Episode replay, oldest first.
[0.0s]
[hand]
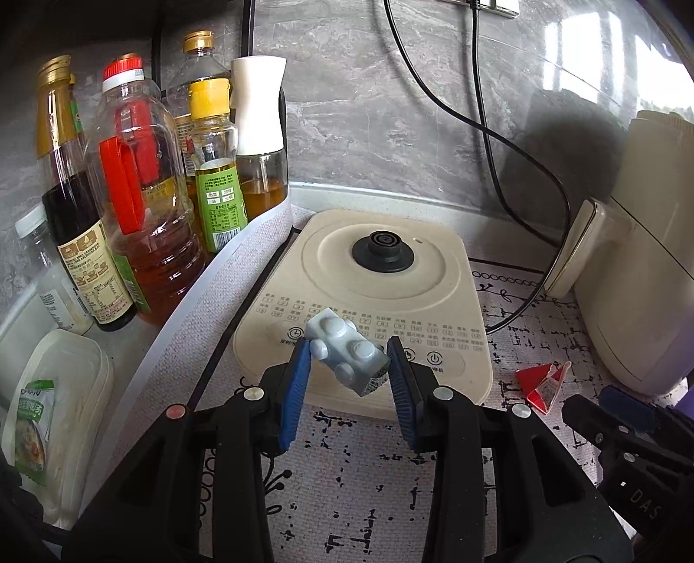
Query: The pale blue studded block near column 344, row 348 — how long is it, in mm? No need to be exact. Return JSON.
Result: {"estimate_mm": 45}
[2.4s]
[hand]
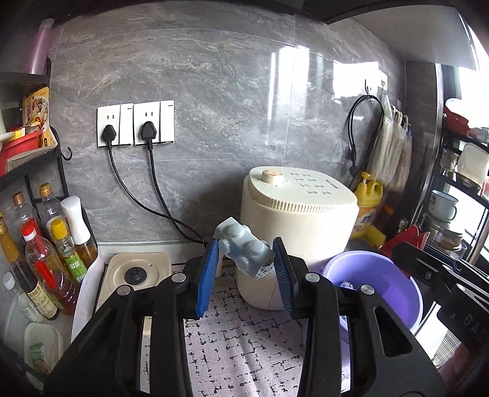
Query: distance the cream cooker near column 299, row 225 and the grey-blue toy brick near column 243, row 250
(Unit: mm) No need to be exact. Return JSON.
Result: {"estimate_mm": 158}
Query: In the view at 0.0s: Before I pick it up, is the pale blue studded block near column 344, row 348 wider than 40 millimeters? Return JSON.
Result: {"estimate": false}
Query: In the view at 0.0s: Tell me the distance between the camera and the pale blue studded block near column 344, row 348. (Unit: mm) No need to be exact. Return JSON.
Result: {"estimate_mm": 113}
